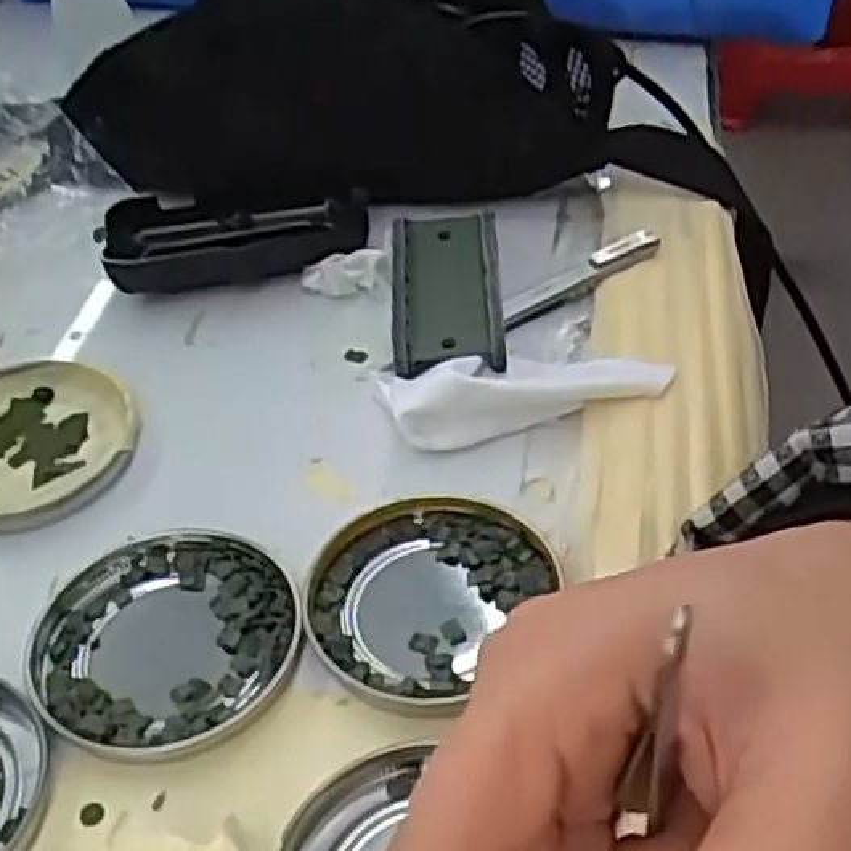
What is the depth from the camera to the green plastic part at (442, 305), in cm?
42.9
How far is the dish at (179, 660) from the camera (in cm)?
32.1
